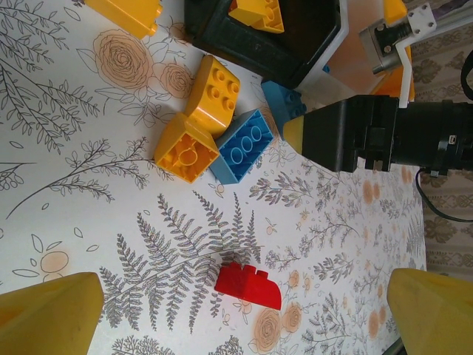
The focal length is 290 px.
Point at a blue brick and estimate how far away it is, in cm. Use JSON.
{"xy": [242, 144], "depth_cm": 24.0}
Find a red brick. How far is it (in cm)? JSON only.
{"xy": [247, 285], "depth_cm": 20.9}
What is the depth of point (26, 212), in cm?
14.4
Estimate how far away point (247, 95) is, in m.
0.27
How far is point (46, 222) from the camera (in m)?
0.15
